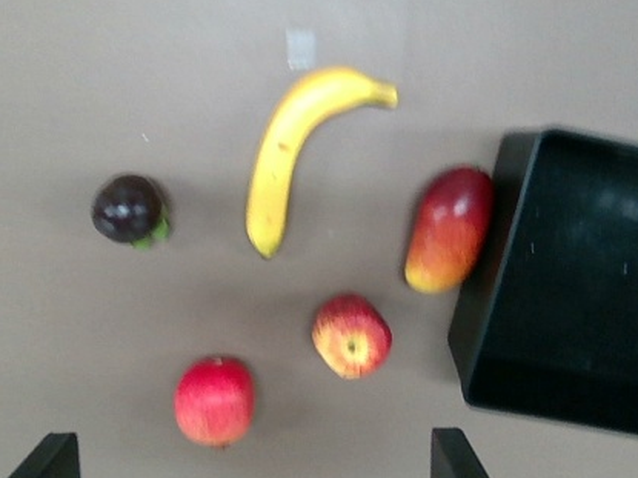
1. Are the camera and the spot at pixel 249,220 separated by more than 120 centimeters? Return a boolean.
false
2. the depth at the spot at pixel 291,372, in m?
0.604
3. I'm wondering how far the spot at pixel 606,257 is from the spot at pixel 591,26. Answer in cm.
21.6
